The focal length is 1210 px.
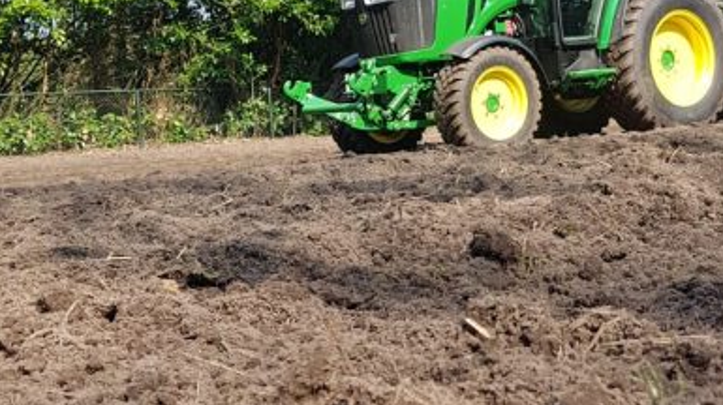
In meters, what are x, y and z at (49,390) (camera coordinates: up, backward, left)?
(-0.63, -4.08, 1.03)

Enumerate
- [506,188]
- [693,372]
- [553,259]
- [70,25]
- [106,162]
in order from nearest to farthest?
[693,372] < [553,259] < [506,188] < [106,162] < [70,25]

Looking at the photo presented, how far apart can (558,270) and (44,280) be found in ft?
6.83

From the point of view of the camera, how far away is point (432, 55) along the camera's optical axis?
9.28m

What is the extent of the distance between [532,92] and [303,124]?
12171 mm

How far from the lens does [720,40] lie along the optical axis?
393 inches

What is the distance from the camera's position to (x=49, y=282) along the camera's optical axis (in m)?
4.97

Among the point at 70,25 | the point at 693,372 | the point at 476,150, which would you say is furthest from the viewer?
the point at 70,25

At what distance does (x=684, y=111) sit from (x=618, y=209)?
477cm

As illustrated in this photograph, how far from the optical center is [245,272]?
4822mm

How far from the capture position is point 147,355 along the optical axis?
4.27 metres

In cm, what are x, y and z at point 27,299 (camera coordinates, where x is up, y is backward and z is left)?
(-38, -481, 130)

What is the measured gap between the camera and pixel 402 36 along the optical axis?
928 centimetres

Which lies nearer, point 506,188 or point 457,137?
point 506,188

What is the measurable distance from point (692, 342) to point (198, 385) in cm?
158

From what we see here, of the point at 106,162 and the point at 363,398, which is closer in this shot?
the point at 363,398

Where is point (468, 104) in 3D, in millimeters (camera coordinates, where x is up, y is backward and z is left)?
(720, -8766, -781)

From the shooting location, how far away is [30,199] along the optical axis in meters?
7.10

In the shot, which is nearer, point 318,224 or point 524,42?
point 318,224

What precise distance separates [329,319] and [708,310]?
133 centimetres

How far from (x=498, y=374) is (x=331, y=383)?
52 centimetres

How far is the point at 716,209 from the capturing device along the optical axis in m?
5.33

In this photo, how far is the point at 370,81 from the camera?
915cm
